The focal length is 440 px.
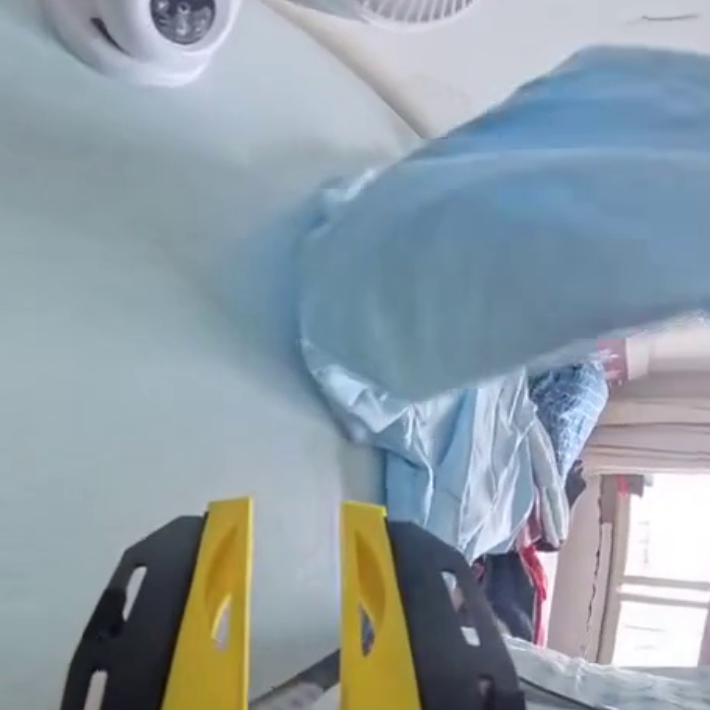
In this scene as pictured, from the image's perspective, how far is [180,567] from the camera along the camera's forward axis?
7.9 cm

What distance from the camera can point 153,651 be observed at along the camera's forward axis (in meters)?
0.059

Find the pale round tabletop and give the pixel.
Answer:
[3,364]

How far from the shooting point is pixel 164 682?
53 millimetres

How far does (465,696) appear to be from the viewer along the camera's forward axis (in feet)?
0.188

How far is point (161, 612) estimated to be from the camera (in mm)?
67

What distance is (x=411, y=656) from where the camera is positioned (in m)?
0.065

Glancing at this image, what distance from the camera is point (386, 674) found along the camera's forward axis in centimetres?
6.1
